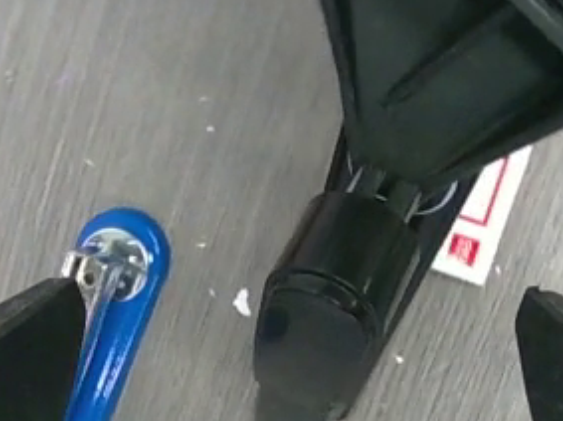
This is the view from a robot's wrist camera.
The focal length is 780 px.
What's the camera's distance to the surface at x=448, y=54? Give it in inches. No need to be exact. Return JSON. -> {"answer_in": 6}
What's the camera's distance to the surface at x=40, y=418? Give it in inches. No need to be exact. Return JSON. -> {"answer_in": 5}
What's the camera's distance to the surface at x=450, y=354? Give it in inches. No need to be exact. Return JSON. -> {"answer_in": 11}
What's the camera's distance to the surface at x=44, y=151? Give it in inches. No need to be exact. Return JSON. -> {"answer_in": 12}
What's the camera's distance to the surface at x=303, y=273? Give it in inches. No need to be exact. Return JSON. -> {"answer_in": 7}
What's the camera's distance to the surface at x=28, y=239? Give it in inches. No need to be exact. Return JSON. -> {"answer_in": 13}
